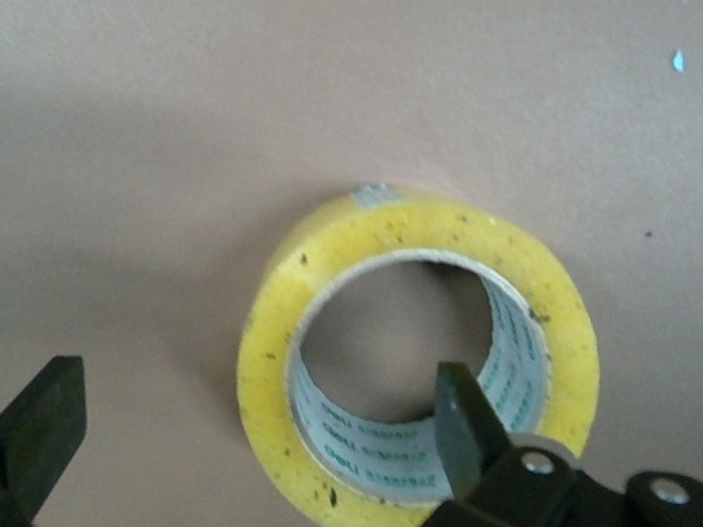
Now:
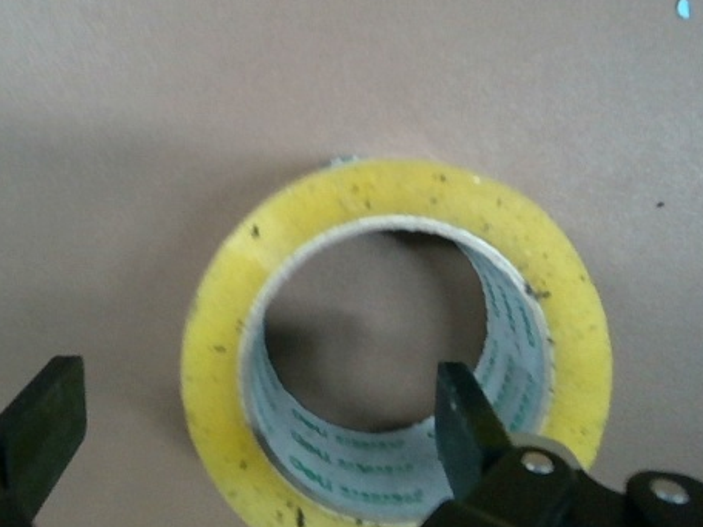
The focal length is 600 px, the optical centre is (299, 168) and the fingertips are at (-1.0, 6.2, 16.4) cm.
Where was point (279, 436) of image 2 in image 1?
[315, 428]
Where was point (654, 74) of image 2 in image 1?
[649, 119]
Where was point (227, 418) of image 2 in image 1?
[274, 413]
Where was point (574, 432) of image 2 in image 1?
[564, 432]
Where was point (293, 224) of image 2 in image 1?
[336, 253]
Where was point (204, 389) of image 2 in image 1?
[256, 388]
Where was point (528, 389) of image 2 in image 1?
[527, 395]
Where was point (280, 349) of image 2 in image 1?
[316, 352]
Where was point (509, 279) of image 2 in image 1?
[516, 304]
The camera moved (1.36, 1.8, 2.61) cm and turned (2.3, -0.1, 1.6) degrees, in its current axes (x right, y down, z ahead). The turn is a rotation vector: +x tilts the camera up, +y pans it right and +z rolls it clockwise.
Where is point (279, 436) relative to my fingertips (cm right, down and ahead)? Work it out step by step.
In image 1: (315, 428)
Lens distortion: small
Corrected for the turn = (315, 428) rotated by (-2.3, 0.1, -1.6) degrees = (324, 457)
Shift in x = 324 − 279 = 45 px
Pixels from centre = 324 − 299 = 25 px
Depth = (focal length × move right − pixels from centre × move ahead) / shift = (600 × 1.36 − 25 × 2.61) / 45 = (816 − 65.25) / 45 = 750.75 / 45 = 16.7 cm
Right of the camera = (x − centre x) × depth / focal length = (279 − 299) × 16.7 / 600 = -0.6 cm
Down from the camera = (y − centre y) × depth / focal length = (436 − 168) × 16.7 / 600 = 7.5 cm
Offset = (right, down, depth) − fingertips = (-0.6, 7.5, 16.7) − (-1.0, 6.2, 16.4) = (0.4, 1.3, 0.3) cm
Would the fingertips close on that exact spot? maybe
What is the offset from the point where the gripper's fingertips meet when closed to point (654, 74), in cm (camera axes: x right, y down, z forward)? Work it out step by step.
In image 1: (649, 119)
Lens distortion: small
Corrected for the turn = (649, 119) rotated by (-2.3, 0.1, -1.6) degrees = (648, 133)
Shift in y = 133 − 74 = 59 px
Pixels from centre = 133 − 168 = -35 px
Depth = (focal length × move down − pixels from centre × move ahead) / shift = (600 × 1.8 − (-35) × 2.61) / 59 = (1080 − (-91.35)) / 59 = 1171.35 / 59 = 19.9 cm
Right of the camera ≈ 12.0 cm
Down from the camera ≈ -3.1 cm
Offset = (right, down, depth) − fingertips = (12.0, -3.1, 19.9) − (-1.0, 6.2, 16.4) = (13.0, -9.3, 3.5) cm
Would the fingertips close on that exact spot? no
